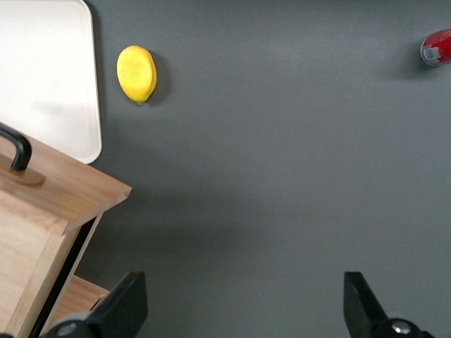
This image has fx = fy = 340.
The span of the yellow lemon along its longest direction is 84 mm.
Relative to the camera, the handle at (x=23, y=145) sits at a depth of 304 mm.
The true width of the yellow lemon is 57 mm.
